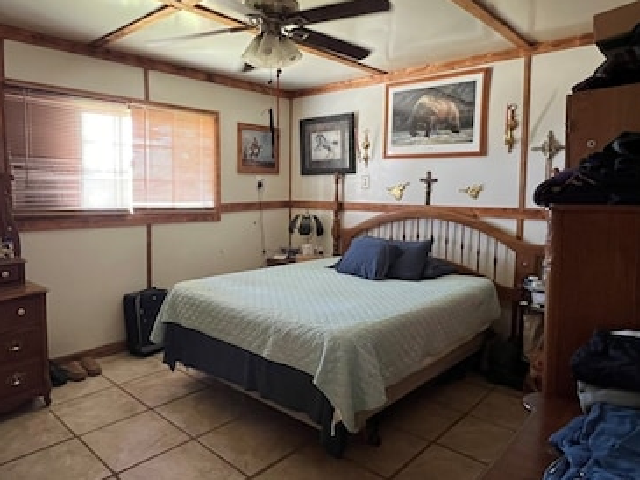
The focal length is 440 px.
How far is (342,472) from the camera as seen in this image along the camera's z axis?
2345 mm

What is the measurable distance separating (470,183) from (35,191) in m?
3.56

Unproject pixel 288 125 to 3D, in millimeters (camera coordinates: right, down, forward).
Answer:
(-413, -1374, 5177)

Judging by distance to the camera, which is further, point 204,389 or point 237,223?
point 237,223

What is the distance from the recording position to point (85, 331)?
3470 millimetres

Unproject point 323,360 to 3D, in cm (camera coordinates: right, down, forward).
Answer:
(0, 60, 226)

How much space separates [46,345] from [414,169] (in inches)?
134

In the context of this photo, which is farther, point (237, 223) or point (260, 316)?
point (237, 223)

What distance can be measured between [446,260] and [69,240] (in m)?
3.23

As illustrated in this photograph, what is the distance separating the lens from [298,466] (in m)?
2.36

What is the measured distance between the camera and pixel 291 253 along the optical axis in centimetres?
484

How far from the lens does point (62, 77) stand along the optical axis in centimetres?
317

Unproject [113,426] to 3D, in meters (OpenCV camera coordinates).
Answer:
(-1.27, 1.13, 2.60)

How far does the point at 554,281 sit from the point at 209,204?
11.4 ft

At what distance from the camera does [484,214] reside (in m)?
3.94

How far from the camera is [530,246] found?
146 inches

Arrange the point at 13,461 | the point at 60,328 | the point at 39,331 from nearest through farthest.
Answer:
the point at 13,461, the point at 39,331, the point at 60,328

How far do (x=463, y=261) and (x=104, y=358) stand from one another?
321 centimetres

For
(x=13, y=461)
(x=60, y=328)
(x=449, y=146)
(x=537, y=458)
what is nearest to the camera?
(x=537, y=458)

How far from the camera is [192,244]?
14.0ft

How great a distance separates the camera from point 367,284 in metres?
3.51

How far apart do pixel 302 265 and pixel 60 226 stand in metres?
2.09

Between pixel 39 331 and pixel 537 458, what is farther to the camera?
pixel 39 331
